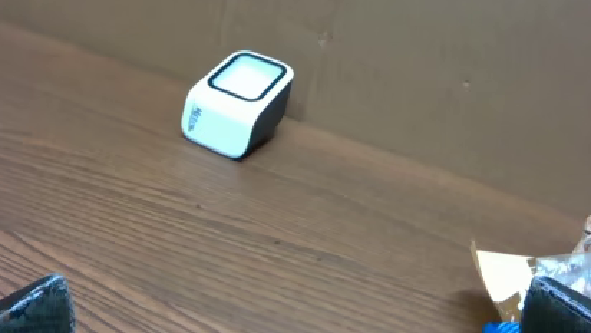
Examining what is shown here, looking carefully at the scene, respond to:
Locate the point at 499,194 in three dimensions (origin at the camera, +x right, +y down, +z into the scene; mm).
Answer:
(257, 34, 589)

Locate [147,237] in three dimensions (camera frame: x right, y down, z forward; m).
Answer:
(-0.121, 0.057, 0.383)

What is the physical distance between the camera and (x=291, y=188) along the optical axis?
0.497 meters

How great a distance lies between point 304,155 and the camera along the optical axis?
0.566 metres

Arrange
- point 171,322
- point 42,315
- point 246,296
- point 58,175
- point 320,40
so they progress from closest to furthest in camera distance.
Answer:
point 42,315 → point 171,322 → point 246,296 → point 58,175 → point 320,40

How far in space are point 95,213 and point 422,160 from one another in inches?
16.27

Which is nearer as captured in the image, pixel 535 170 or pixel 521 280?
pixel 521 280

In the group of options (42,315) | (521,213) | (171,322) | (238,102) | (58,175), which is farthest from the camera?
(521,213)

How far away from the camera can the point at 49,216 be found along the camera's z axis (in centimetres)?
38.0

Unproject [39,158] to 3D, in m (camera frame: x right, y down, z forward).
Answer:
(-0.246, -0.008, 0.444)

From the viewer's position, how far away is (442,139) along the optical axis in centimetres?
60.8

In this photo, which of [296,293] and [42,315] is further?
[296,293]

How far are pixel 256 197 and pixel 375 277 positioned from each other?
14.0cm

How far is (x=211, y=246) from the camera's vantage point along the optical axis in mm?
391

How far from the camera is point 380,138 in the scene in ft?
2.081

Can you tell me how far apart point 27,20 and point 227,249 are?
2.032ft

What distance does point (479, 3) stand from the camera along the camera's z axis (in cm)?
53.2

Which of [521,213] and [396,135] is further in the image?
[396,135]

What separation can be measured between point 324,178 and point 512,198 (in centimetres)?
24.5

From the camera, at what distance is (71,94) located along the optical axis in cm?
57.7

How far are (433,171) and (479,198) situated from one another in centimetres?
6.8

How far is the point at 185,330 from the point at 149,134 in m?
0.278

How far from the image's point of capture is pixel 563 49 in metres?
0.523
